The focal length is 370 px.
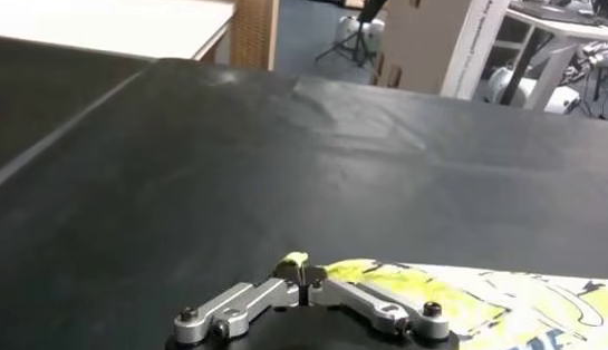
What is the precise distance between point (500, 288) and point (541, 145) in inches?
11.71

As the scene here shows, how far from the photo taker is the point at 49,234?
0.228 metres

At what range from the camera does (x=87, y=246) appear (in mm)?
225

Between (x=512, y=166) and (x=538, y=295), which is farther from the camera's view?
(x=512, y=166)

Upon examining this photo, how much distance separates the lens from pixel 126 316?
0.192 m

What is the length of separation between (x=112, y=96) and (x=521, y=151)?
1.536ft

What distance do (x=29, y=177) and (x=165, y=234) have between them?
127 mm

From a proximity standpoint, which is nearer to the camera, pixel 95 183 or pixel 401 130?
pixel 95 183

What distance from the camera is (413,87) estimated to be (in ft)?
4.489

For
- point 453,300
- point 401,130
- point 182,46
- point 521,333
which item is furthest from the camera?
point 182,46

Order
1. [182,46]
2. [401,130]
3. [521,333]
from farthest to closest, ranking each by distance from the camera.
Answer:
[182,46] > [401,130] > [521,333]

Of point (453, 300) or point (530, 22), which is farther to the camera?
point (530, 22)

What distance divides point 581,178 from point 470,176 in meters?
0.130

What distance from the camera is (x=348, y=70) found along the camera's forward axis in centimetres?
319.6

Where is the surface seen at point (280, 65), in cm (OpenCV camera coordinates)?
(-20.2, -92.1, 310.0)

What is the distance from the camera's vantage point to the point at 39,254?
21.4cm

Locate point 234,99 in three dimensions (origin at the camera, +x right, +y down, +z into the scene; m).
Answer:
(-0.084, -0.090, 0.439)

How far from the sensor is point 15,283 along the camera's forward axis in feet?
0.640

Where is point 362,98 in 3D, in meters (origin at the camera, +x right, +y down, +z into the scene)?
(0.076, -0.101, 0.495)

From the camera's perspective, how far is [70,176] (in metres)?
0.279

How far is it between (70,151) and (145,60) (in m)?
0.243

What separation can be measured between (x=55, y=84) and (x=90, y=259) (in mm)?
293

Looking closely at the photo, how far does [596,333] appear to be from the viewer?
20.7 cm
